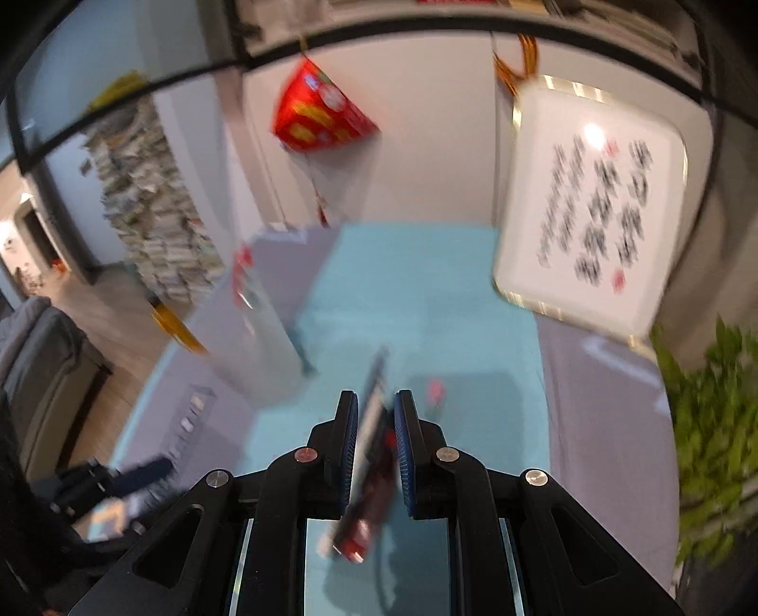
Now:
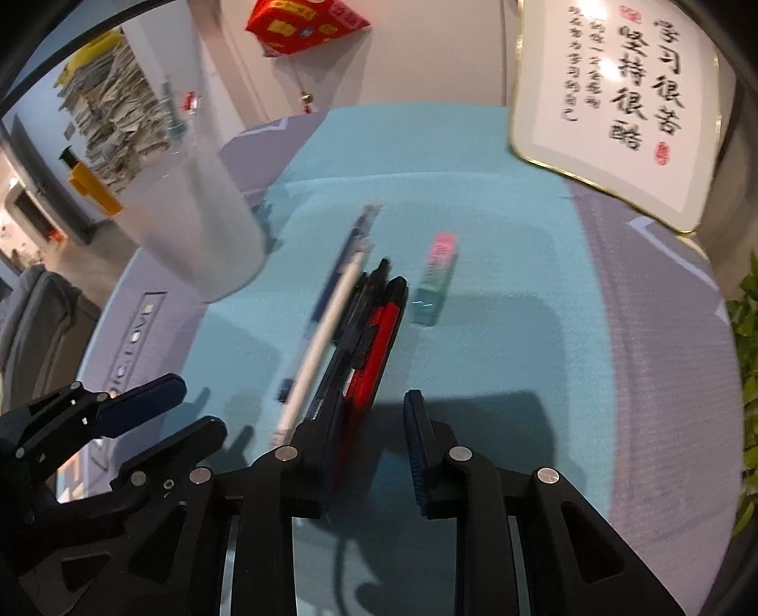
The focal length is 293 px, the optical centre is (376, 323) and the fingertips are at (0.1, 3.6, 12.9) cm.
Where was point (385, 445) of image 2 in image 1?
[393, 503]
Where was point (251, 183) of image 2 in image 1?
[282, 302]
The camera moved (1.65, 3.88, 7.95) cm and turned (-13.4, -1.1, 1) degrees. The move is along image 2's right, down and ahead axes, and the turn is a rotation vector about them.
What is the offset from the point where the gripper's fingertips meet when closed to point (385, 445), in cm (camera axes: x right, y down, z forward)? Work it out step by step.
Same point in image 1: (393, 503)
Lens distortion: too large to triangulate
Estimated depth ≈ 12.2 cm
Right of the camera ≈ 0.4 cm
Down from the camera ≈ 5.4 cm
Offset = (right, down, depth) - fingertips = (0.4, 5.4, 12.2) - (0.1, 3.6, 12.9) = (0.3, 1.8, -0.7) cm
Between the fingers? maybe
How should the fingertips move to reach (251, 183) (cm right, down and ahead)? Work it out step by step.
Same point in image 1: (282, 302)
Lens distortion: too large to triangulate
Estimated depth ≈ 25.2 cm
Right of the camera ≈ -12.6 cm
Down from the camera ≈ -14.2 cm
Offset = (right, down, depth) - fingertips = (-12.6, -14.2, 25.2) - (0.1, 3.6, 12.9) = (-12.7, -17.8, 12.3) cm
Between the fingers? no
